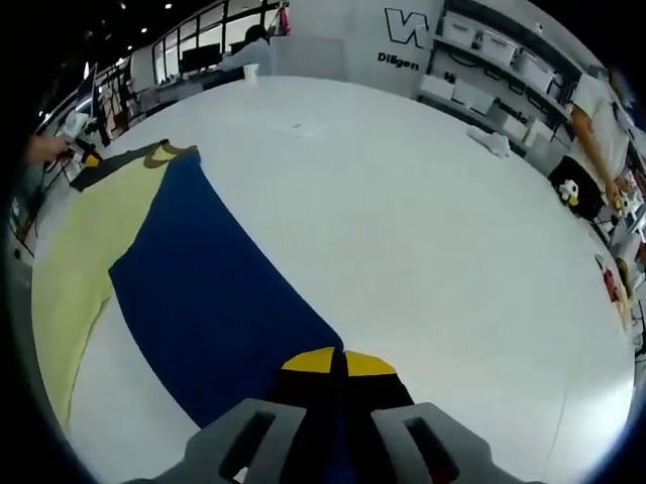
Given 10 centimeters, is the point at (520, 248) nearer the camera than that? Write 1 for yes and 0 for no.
0

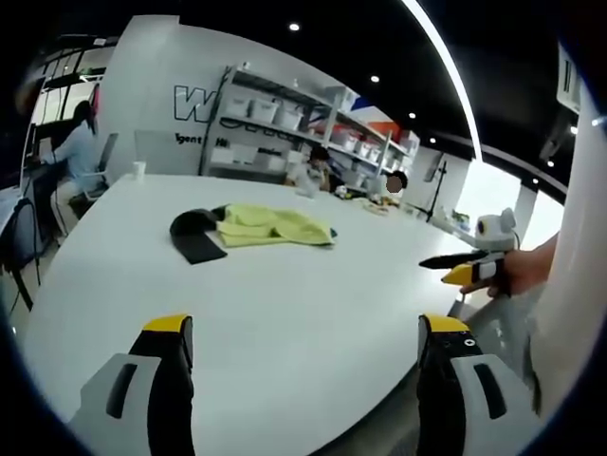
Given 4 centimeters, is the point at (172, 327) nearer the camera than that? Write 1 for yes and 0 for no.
0

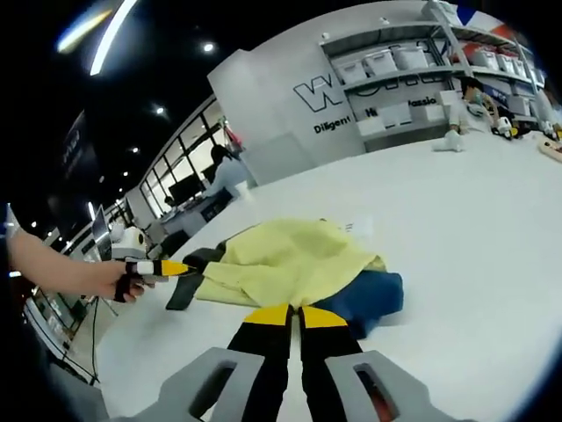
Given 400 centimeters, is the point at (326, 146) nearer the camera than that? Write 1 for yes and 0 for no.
1

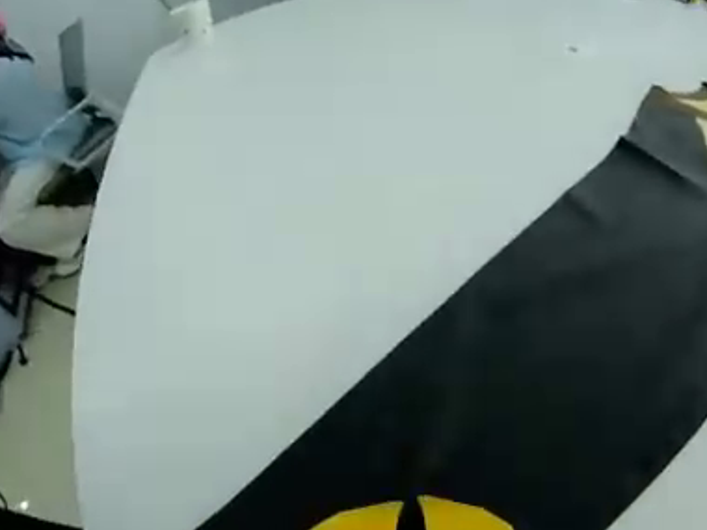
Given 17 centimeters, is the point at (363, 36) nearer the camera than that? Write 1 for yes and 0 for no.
0

